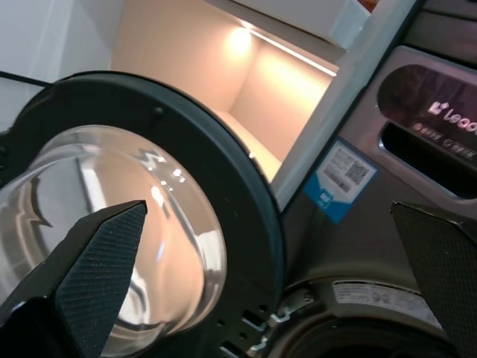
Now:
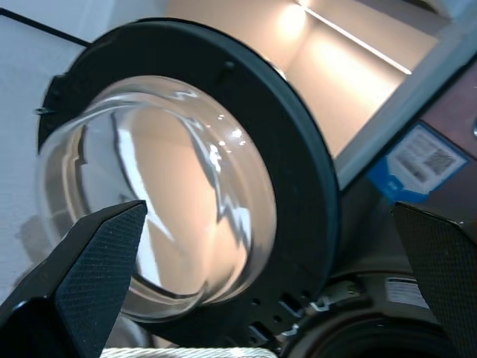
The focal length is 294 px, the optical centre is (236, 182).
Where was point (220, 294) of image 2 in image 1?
[186, 320]
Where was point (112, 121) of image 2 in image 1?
[60, 171]
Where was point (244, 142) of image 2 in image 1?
[184, 178]
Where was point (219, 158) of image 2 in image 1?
[163, 196]
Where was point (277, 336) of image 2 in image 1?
[247, 352]
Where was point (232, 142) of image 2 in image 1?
[173, 180]
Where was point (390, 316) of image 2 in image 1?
[341, 316]
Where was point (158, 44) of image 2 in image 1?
[92, 97]
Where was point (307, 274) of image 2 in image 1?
[261, 289]
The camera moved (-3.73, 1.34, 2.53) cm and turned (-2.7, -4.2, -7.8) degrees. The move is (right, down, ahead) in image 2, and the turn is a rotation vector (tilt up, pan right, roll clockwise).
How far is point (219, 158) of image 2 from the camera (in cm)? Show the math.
Match in image 1: (163, 196)
Lens distortion: small
Corrected for the turn = (163, 196) rotated by (2.7, 4.2, 7.8) degrees = (185, 174)
Shift in x = 185 - 219 = -34 px
Pixels from centre = 185 - 236 = -51 px
Depth = (focal length · move right - pixels from centre · move ahead) / shift = (294 · (-3.73) - (-51) · 2.53) / (-34) = (-1096.62 - (-129.03)) / (-34) = -967.59 / (-34) = 28.5 cm
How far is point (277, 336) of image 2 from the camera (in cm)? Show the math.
Match in image 1: (247, 352)
Lens distortion: small
Corrected for the turn = (247, 352) rotated by (2.7, 4.2, 7.8) degrees = (246, 336)
Shift in x = 246 - 277 = -31 px
Pixels from centre = 246 - 236 = 10 px
Depth = (focal length · move right - pixels from centre · move ahead) / shift = (294 · (-3.73) - 10 · 2.53) / (-31) = (-1096.62 - 25.3) / (-31) = -1121.92 / (-31) = 36.2 cm
